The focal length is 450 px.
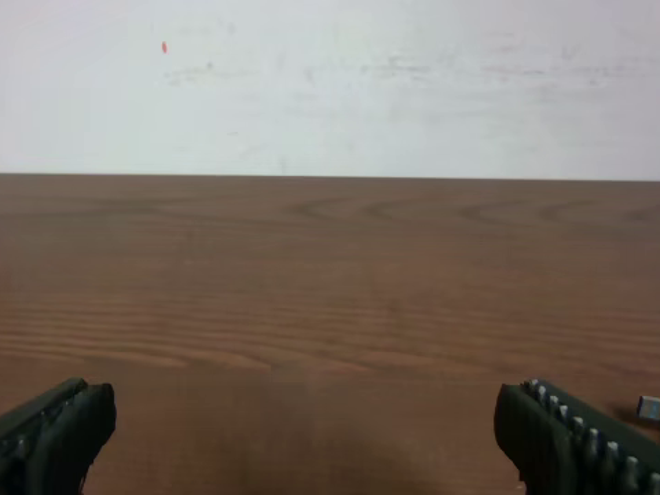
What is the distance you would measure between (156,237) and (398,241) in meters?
0.260

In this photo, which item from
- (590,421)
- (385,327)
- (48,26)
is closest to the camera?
(590,421)

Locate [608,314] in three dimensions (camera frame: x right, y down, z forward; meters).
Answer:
(0.233, 0.056, 0.384)

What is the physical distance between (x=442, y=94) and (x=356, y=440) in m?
0.442

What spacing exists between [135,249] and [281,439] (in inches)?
10.85

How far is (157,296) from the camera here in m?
0.388

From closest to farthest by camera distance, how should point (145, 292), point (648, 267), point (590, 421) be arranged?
point (590, 421) < point (145, 292) < point (648, 267)

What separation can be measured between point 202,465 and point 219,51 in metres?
0.463

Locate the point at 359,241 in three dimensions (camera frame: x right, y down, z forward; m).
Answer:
(0.030, -0.006, 0.476)

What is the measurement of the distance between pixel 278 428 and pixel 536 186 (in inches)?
19.30

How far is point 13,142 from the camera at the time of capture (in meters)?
0.590

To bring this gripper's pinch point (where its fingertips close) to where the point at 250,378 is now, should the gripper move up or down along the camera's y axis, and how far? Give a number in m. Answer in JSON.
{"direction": "down", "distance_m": 0.059}

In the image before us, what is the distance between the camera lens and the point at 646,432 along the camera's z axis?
28.6 centimetres

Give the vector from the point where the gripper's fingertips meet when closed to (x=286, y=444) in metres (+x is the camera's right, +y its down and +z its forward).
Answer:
(-0.021, 0.086, 0.175)

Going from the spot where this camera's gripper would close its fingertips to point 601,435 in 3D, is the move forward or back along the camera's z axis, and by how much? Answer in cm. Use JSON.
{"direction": "back", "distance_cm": 2.2}

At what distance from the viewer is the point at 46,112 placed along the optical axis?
56.9 cm

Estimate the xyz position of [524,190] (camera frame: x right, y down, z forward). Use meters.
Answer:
(0.252, -0.074, 0.594)

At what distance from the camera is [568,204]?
560 millimetres

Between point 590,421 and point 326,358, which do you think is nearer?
point 590,421

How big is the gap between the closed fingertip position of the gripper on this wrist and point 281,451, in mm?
193

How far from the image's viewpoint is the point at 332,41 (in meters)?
0.531

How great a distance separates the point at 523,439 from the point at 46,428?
95mm

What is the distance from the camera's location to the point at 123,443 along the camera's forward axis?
265 millimetres

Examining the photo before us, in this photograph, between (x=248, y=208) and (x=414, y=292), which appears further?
(x=248, y=208)

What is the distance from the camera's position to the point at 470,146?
599mm

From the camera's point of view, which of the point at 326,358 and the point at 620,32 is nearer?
the point at 326,358

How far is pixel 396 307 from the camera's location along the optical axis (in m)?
0.383
